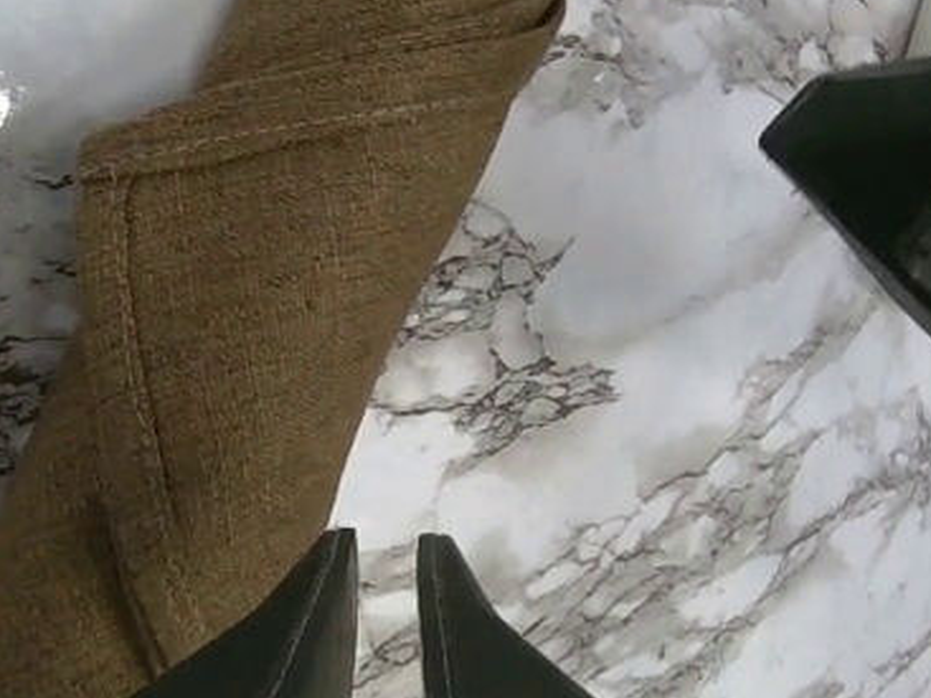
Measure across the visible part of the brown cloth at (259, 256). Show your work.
Physical span ≈ 5.9 cm
Edge pixels: (82, 173), (399, 321)
Span in pixels = √((399 − 82)² + (321 − 173)²) = 350 px
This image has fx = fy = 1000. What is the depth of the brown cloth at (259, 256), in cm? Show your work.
Depth = focal length × physical span / span in pixels = 1000 × 5.9 / 350 = 16.9 cm
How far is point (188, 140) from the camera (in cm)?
15.9
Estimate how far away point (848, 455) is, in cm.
44.6
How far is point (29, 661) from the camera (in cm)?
16.4
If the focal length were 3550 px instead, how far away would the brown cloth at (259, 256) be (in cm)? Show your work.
Depth = focal length × physical span / span in pixels = 3550 × 5.9 / 350 = 59.8 cm
